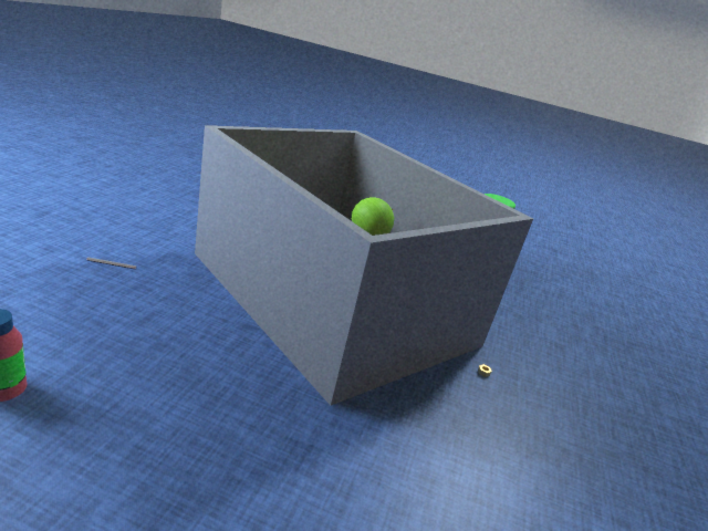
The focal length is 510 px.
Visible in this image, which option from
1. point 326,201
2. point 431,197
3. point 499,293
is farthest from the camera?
point 326,201

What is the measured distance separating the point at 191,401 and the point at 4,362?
186 mm

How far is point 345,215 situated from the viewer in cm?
100.2

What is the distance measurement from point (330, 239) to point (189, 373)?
237 millimetres

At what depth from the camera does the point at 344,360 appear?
1.938ft

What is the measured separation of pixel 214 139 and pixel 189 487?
484 mm

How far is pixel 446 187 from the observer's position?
80.1 centimetres

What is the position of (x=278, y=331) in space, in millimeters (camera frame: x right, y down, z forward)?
(-102, 88, 691)

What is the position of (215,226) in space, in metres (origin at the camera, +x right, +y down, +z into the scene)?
(-0.215, -0.061, 0.797)

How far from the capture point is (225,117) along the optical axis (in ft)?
5.680

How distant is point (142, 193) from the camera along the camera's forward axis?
3.442ft

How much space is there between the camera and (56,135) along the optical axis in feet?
4.073

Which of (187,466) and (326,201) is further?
(326,201)

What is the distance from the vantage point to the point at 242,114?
5.989 ft

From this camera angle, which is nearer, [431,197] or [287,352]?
[287,352]

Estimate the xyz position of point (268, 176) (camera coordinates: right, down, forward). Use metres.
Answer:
(-0.109, -0.114, 0.655)

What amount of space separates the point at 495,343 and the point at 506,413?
0.540 ft

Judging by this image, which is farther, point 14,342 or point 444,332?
point 444,332

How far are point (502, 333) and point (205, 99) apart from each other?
1.520 metres

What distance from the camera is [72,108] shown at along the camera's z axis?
57.40 inches

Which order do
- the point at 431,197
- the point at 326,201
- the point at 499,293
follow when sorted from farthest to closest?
the point at 326,201, the point at 431,197, the point at 499,293

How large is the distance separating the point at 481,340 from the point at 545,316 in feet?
0.703

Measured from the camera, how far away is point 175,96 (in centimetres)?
184.8
